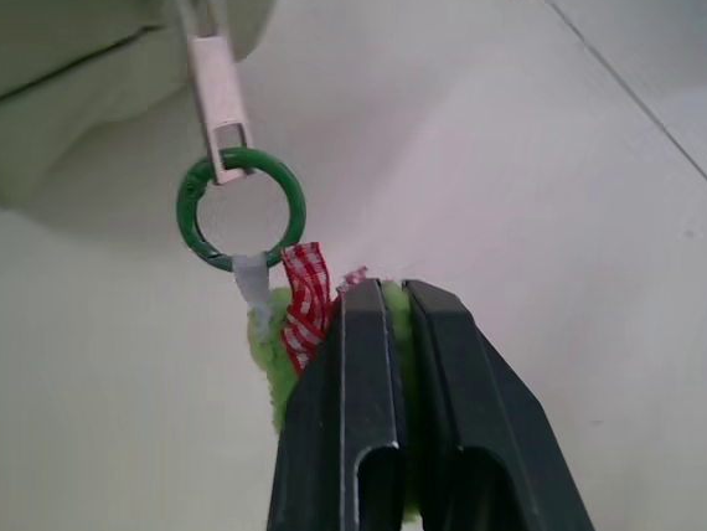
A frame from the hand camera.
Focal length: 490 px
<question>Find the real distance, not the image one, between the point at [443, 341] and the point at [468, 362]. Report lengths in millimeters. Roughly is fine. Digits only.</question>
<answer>5</answer>
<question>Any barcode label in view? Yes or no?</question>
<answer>no</answer>
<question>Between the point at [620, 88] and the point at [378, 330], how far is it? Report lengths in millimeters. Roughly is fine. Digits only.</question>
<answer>268</answer>
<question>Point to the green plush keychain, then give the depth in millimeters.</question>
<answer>[273, 343], 90 mm</answer>
